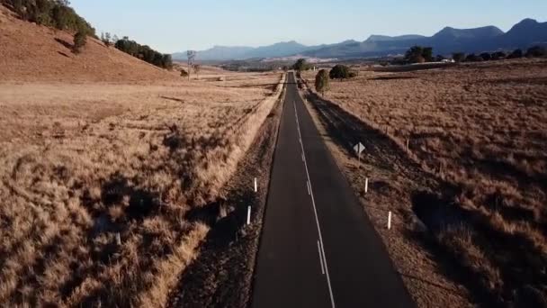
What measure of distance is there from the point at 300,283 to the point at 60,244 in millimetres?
8214

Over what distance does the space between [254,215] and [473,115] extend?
32.5 meters

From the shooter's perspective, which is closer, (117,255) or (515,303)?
(515,303)

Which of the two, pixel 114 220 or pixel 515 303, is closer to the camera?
pixel 515 303

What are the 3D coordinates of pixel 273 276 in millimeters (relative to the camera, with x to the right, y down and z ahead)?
(-12, 3253, 11633)

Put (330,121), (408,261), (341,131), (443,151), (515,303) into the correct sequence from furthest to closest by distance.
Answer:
(330,121) → (341,131) → (443,151) → (408,261) → (515,303)

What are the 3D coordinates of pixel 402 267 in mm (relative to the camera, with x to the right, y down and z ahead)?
(3619, 3165, 12312)

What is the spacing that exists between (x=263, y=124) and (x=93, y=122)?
1568cm

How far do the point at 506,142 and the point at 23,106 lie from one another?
43.2 m

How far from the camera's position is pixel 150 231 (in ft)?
49.9

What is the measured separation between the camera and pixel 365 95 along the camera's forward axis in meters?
74.1

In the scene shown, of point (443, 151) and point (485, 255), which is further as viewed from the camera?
point (443, 151)

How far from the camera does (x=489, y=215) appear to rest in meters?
15.9

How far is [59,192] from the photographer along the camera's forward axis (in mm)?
19469

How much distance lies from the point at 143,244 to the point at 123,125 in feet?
87.5

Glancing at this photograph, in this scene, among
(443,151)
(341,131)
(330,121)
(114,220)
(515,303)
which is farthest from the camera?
(330,121)

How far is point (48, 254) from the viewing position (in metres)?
13.8

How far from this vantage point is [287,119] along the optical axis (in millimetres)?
45844

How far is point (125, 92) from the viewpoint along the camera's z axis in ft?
224

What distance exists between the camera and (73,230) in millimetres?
15711

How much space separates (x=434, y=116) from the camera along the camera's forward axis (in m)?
43.0

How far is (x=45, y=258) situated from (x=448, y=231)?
12921 millimetres

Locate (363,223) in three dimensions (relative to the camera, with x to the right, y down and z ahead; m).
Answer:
(3.23, 2.49, 15.67)
